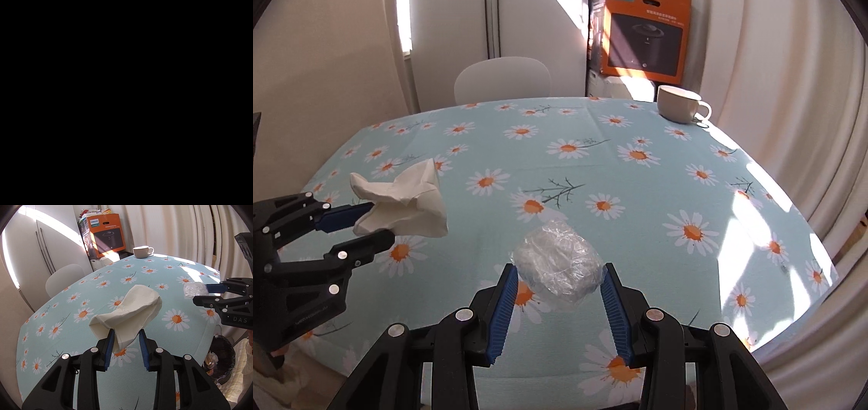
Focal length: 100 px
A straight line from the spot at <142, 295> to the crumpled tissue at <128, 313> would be 1.3 inches long.
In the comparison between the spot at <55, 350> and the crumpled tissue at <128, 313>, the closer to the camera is the crumpled tissue at <128, 313>.
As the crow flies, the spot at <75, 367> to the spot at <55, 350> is 7.3 inches.
